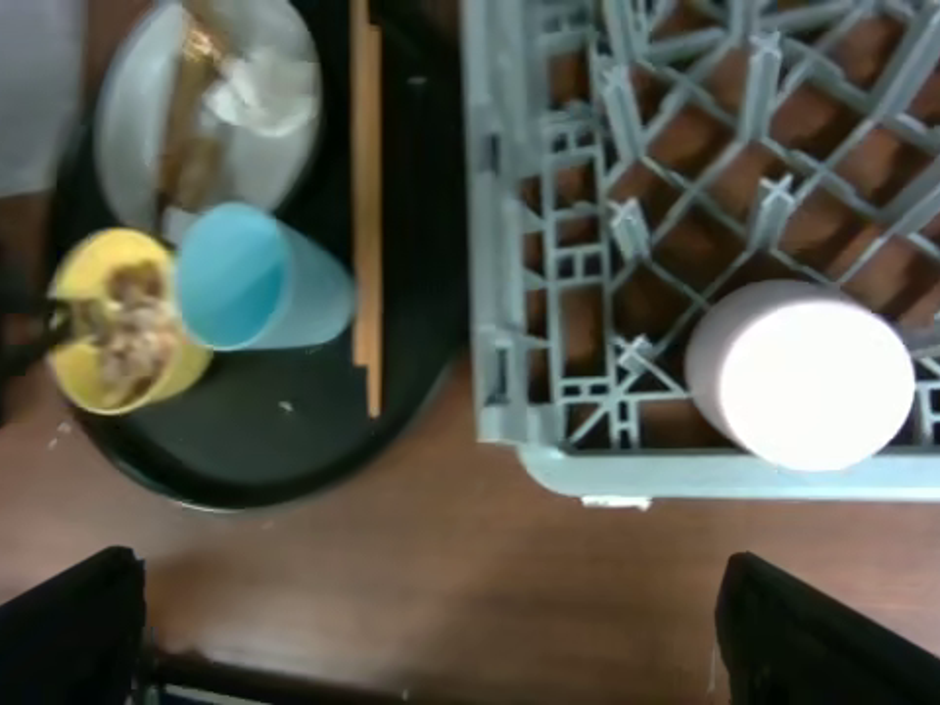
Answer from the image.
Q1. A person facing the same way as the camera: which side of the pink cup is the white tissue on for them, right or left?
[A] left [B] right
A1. A

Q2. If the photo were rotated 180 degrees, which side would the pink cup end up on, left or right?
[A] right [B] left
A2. B

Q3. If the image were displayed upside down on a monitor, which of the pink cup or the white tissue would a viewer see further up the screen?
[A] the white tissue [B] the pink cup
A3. B

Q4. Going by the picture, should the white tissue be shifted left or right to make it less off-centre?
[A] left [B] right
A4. B

